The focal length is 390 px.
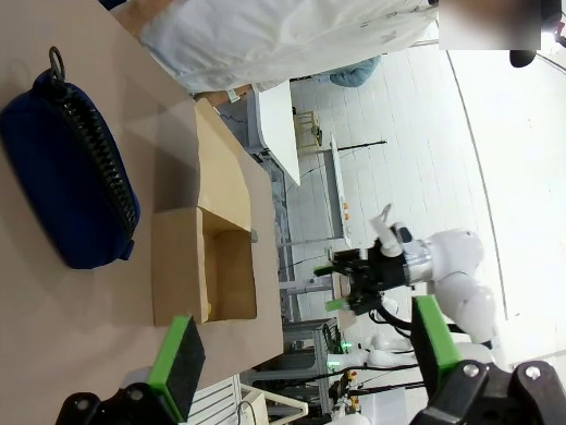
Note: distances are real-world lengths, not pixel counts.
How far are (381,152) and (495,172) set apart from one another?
1404 mm

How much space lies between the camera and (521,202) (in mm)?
3962

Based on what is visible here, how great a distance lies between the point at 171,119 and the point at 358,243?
12.836 ft

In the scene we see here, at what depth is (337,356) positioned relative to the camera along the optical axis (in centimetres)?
265.4

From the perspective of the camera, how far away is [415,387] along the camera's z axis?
9.269 feet

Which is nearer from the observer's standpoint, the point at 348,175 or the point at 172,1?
the point at 172,1

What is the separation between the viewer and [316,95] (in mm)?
5006

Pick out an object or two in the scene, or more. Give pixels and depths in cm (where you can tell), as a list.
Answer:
- box (206, 263)
- pouch (64, 175): 35.1 cm

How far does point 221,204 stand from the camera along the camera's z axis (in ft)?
2.252

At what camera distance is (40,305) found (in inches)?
14.25

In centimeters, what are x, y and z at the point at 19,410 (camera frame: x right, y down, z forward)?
(-26.5, 19.8, 29.6)

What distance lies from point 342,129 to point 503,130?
2020 millimetres

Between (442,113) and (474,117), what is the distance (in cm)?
40.2

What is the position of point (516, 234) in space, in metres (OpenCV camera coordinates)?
(2.635, 0.268, 3.921)

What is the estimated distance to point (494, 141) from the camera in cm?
419.6

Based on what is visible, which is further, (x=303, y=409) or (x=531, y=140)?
(x=531, y=140)

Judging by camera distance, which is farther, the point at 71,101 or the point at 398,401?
the point at 398,401

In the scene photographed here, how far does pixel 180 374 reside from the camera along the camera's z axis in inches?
4.62
